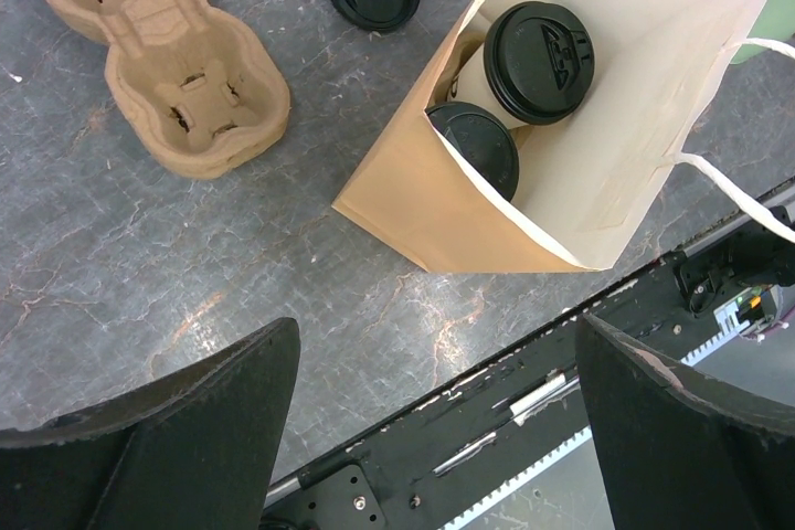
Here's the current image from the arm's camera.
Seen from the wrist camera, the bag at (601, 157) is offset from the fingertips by 9.9 cm to the right.
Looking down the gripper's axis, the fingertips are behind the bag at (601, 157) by 15.1 cm.
